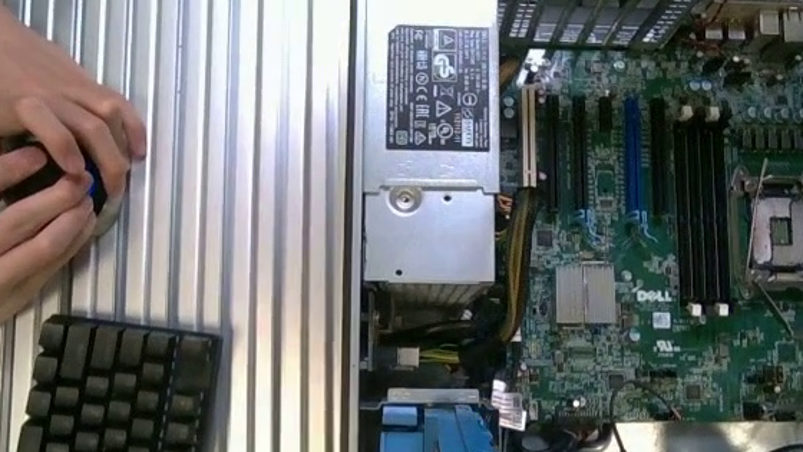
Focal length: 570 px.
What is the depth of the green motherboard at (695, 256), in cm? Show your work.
True span ≈ 28.1 cm
Edges: (695, 50), (695, 419)
Span in pixels = 419 - 50 = 369 px
Distance = focal length * true span / span in pixels = 570 * 28.1 / 369 = 43.4 cm
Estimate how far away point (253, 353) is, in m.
0.425
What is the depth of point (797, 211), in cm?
42.2
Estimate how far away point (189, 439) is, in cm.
38.6
